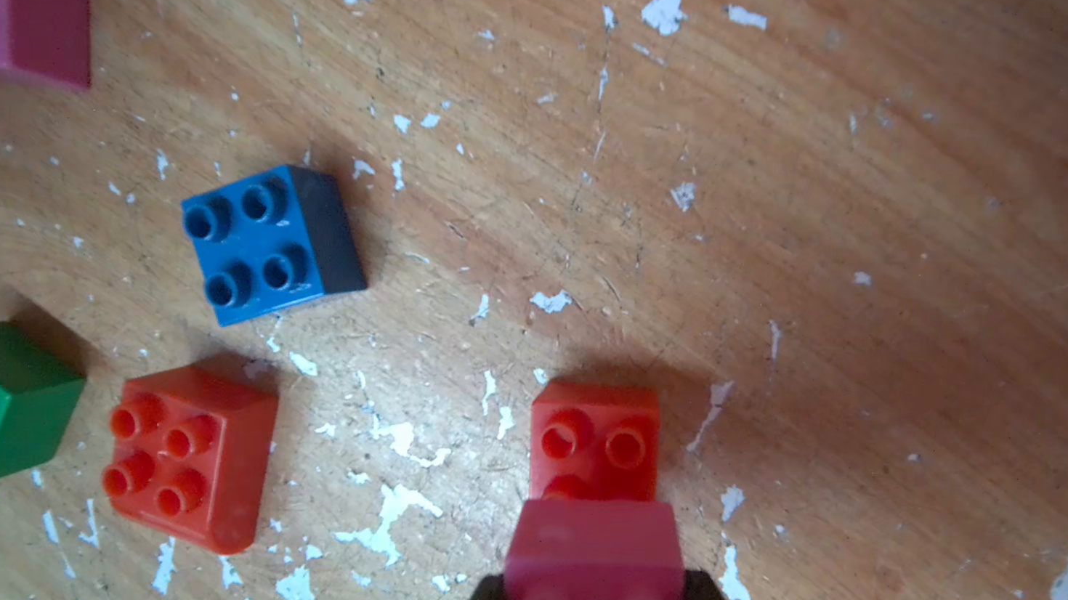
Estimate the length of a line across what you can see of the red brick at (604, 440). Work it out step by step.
Physical size ≈ 3.0 cm
Endpoints: (532, 438), (658, 443)
Apparent size = √((658 - 532)² + (443 - 438)²) = 126 px
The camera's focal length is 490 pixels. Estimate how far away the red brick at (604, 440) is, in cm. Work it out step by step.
Distance from the camera = focal length · physical size / apparent size = 490 · 3.0 / 126 = 11.7 cm
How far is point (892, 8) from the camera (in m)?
0.120
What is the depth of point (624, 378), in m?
0.137
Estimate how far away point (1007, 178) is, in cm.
12.1
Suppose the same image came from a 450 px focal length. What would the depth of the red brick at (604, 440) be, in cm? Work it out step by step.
Distance from the camera = focal length · physical size / apparent size = 450 · 3.0 / 126 = 10.7 cm
